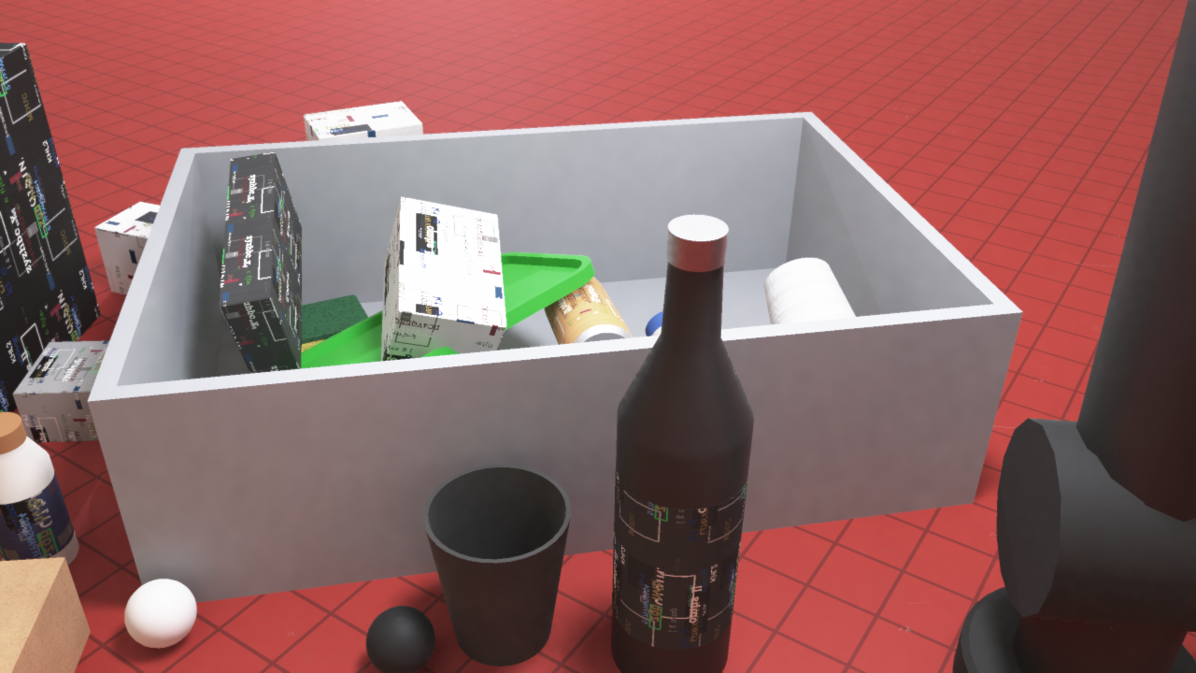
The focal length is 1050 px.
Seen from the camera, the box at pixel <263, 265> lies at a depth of 79.2 centimetres.
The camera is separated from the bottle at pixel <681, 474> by 56.0 centimetres.
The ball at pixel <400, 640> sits 63.8 centimetres from the camera.
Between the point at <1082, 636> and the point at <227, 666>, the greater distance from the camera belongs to the point at <227, 666>.
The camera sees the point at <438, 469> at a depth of 69.3 centimetres.
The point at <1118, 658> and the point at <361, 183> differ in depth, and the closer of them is the point at <1118, 658>.
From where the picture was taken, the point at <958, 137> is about 146.5 centimetres away.
